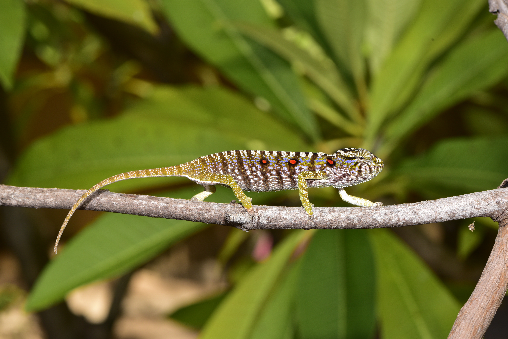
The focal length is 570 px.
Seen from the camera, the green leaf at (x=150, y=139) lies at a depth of 37 cm.
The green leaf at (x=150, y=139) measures 6 cm across.
